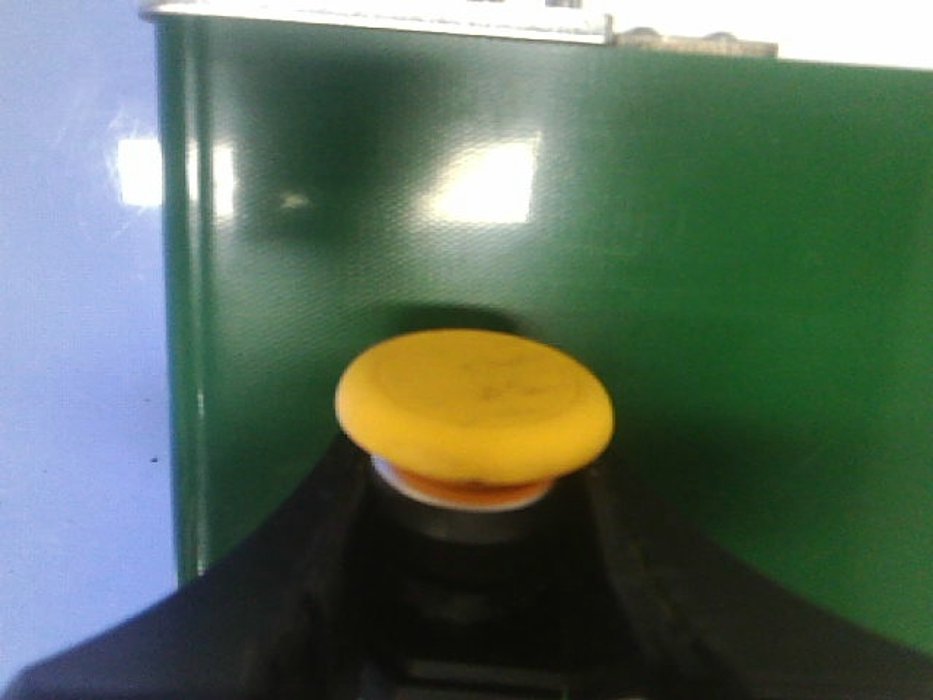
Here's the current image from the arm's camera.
finger-to-round yellow-orange cap @ (455, 404) gap:
27 millimetres
